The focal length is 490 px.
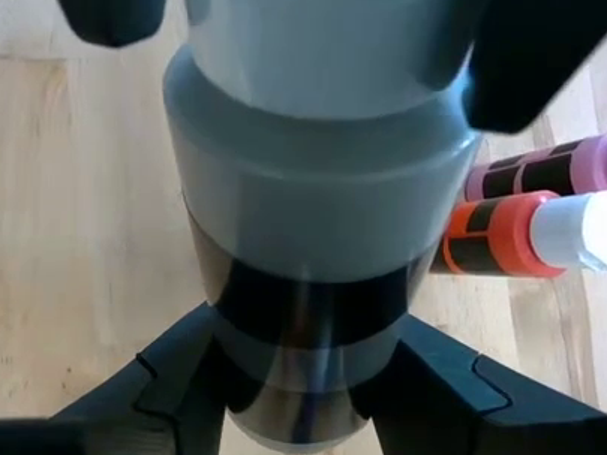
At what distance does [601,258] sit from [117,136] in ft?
0.616

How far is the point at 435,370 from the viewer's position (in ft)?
0.238

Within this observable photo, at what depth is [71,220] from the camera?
0.634 feet

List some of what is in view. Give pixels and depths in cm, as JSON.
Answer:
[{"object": "pink bottle", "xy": [598, 166], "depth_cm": 20.9}, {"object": "large bottle", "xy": [312, 228], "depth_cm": 4.7}, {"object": "orange bottle", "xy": [538, 234], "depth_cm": 18.3}]

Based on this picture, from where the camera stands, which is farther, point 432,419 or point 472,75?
point 432,419

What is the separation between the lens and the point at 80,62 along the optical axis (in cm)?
20.0

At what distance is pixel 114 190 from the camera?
20.1cm

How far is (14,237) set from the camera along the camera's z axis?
18.4 centimetres

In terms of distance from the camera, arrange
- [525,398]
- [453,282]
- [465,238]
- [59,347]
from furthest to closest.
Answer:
[453,282] > [465,238] > [59,347] > [525,398]

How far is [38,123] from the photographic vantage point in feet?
0.627

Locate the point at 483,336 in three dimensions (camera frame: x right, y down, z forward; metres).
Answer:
(0.097, 0.059, 0.274)

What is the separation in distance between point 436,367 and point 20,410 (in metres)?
0.177

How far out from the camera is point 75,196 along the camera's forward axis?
7.68 inches

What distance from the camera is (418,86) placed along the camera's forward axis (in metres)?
0.044

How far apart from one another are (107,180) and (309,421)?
15.4cm

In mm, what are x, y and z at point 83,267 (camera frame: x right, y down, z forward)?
(-91, 16, 194)

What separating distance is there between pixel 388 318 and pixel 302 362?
14 mm

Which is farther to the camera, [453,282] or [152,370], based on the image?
[453,282]
